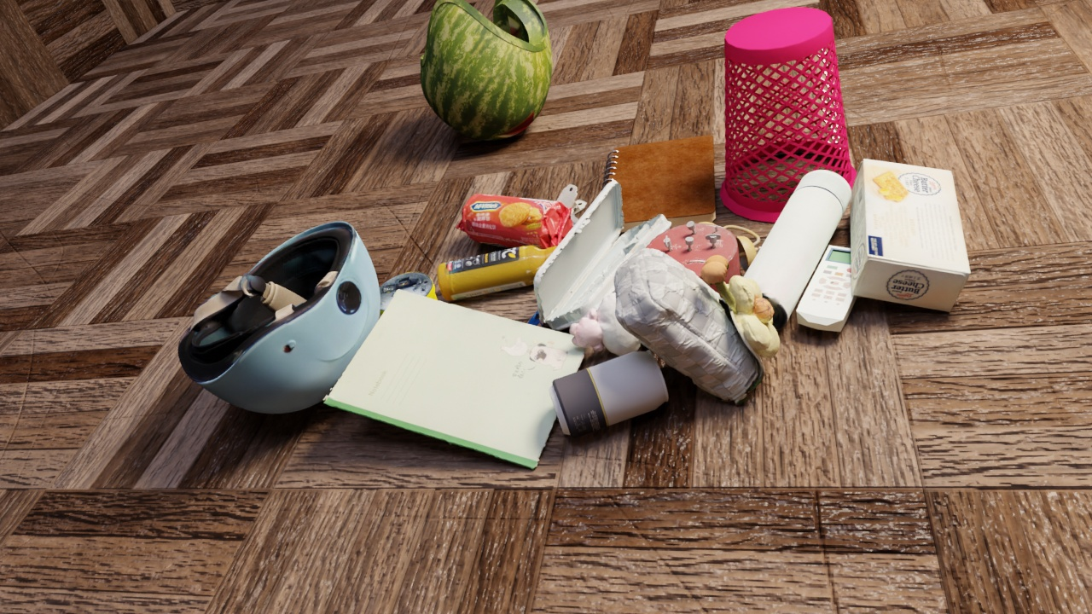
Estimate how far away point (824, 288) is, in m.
0.870
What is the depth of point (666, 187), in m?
1.149
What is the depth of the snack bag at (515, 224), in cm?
112.6
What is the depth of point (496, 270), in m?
1.028
